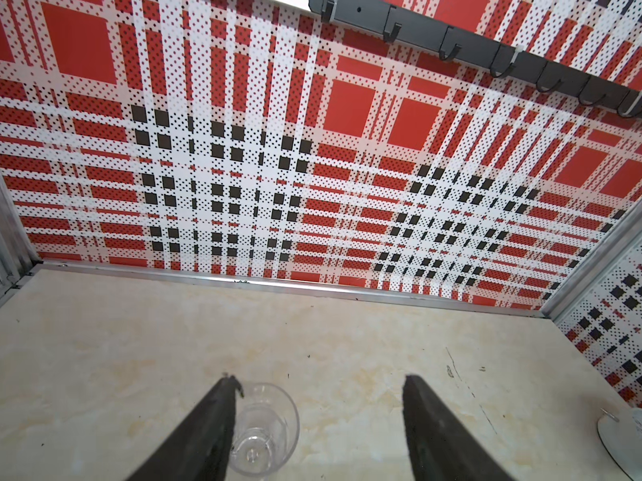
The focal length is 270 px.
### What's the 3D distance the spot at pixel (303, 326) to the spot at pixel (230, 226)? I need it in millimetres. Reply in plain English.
Straight-line distance, the spot at pixel (303, 326) to the spot at pixel (230, 226): 231 mm.

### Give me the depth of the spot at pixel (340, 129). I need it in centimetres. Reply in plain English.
The estimated depth of the spot at pixel (340, 129) from the camera is 44.8 cm.

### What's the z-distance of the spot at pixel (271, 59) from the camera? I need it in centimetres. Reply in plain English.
The distance between the lens and the spot at pixel (271, 59) is 37.7 cm.

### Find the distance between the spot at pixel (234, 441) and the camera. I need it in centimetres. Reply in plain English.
The camera is separated from the spot at pixel (234, 441) by 33.7 cm.

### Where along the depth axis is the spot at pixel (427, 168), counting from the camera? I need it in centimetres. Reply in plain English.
Measured from the camera, the spot at pixel (427, 168) is 50.8 cm away.

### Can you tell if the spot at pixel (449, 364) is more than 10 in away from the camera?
yes

